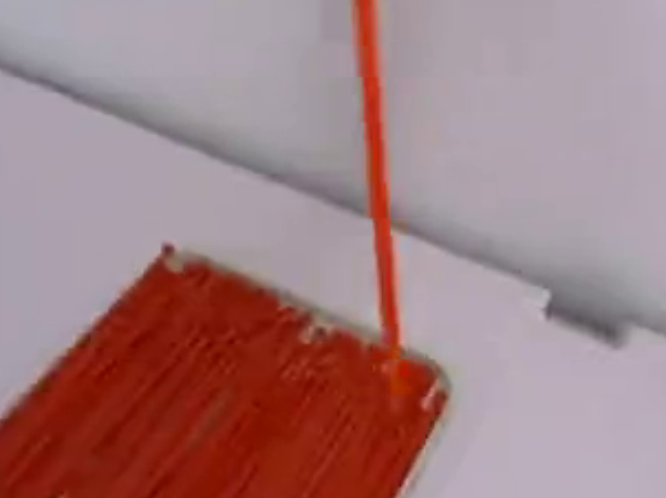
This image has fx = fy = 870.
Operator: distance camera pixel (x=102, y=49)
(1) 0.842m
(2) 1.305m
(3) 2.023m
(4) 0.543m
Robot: 1
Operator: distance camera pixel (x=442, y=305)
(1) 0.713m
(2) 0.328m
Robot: 1
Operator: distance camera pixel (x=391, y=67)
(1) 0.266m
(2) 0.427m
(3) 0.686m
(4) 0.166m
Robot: 3
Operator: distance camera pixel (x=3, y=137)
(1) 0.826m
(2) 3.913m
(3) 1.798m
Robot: 1
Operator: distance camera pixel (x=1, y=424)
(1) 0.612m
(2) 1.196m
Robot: 1
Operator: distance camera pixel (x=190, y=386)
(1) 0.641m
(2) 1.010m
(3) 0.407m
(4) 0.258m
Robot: 1
